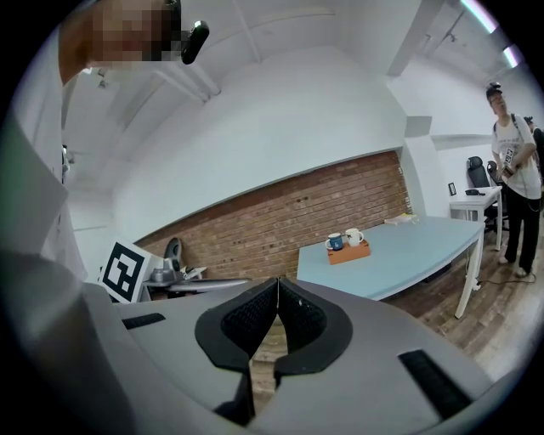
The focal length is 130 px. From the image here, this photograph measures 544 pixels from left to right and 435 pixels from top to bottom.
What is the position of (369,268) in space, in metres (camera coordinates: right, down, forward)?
(0.446, 0.242, 0.522)

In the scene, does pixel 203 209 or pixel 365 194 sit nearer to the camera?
pixel 365 194

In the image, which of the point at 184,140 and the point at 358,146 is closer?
the point at 358,146

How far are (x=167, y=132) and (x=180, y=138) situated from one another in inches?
15.88

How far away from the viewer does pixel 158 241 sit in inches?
65.26

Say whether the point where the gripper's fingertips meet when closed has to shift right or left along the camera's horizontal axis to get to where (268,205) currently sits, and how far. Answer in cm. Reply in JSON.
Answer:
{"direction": "left", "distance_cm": 7.6}

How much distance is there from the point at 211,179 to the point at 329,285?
1.33 m

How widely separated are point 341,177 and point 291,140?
1.820ft

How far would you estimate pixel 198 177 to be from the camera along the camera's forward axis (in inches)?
48.62

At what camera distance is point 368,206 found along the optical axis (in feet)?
3.44

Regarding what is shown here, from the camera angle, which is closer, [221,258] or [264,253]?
[264,253]

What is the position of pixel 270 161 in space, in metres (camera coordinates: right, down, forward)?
(-0.053, -0.495, 1.066)

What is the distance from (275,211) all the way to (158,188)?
66.32 inches

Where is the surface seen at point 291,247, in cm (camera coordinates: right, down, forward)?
(13.8, 28.8, 122.3)

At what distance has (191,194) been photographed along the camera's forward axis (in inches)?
49.98

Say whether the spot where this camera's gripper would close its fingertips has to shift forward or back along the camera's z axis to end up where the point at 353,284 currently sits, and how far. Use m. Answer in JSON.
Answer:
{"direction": "forward", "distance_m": 0.364}

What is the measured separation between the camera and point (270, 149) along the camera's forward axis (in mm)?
1058

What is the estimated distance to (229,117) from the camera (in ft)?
3.67

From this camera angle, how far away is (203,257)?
1459mm

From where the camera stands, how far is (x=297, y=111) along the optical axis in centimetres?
97.8

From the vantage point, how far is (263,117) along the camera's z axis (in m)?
1.05

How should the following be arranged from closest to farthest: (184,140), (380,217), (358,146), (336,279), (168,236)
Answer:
1. (336,279)
2. (358,146)
3. (380,217)
4. (184,140)
5. (168,236)

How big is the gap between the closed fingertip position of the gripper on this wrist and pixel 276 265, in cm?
123.8

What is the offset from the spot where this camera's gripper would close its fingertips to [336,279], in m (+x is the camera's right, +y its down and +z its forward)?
(0.290, 0.240, 0.445)

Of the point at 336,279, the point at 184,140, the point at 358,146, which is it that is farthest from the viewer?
the point at 184,140

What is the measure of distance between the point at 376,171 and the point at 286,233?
41.57 inches

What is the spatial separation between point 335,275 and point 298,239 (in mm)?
632
